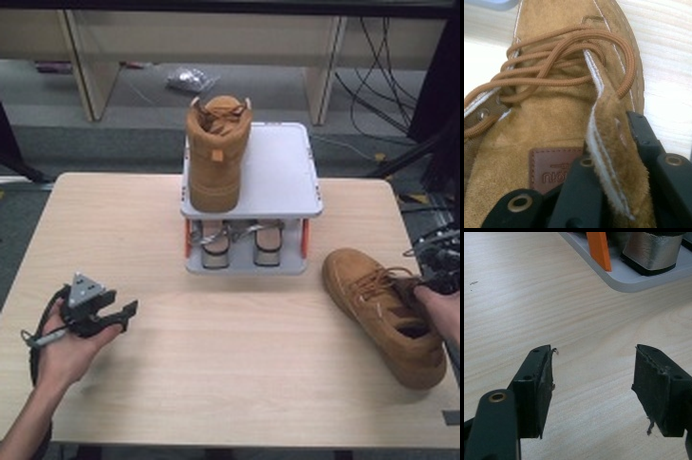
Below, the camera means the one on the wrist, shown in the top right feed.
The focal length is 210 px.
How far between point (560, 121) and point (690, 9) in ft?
0.671

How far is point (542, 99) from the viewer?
6.72 inches

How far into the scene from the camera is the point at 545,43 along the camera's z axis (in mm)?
184

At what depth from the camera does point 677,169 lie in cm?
6.6

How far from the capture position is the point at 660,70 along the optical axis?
0.224 meters

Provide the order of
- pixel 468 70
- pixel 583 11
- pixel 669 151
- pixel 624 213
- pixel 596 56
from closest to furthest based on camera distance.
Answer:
pixel 624 213 → pixel 596 56 → pixel 583 11 → pixel 669 151 → pixel 468 70

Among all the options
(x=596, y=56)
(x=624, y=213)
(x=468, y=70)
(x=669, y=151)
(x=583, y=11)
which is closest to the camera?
(x=624, y=213)

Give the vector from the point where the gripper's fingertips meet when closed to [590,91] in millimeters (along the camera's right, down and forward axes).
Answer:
(-11, -24, 53)

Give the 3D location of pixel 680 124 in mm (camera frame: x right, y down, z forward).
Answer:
(112, 12, 214)

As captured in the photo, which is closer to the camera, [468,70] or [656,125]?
[656,125]

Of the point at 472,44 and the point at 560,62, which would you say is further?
the point at 472,44

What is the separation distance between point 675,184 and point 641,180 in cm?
1.3

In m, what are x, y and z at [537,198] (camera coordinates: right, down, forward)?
(-0.012, 0.025, 0.064)

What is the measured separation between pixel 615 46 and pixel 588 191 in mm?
127

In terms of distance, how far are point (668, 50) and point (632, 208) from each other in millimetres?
211

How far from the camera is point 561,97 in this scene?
0.167 metres

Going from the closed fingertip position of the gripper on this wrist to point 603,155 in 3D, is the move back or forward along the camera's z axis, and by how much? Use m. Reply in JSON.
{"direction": "back", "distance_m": 0.041}

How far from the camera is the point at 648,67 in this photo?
0.226 meters

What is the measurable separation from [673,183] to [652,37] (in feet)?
0.690

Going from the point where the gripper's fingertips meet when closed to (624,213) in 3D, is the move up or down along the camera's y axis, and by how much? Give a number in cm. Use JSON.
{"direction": "down", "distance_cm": 2.4}

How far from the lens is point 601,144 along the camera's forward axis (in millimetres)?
72

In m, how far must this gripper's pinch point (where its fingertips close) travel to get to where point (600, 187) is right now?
0.051

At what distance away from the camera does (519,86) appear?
0.178 meters

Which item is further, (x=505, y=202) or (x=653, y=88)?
(x=653, y=88)

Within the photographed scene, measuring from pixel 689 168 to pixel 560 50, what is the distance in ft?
0.413

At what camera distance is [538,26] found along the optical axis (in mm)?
196

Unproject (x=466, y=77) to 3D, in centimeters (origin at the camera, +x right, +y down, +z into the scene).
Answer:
(-12.4, -4.1, 24.5)
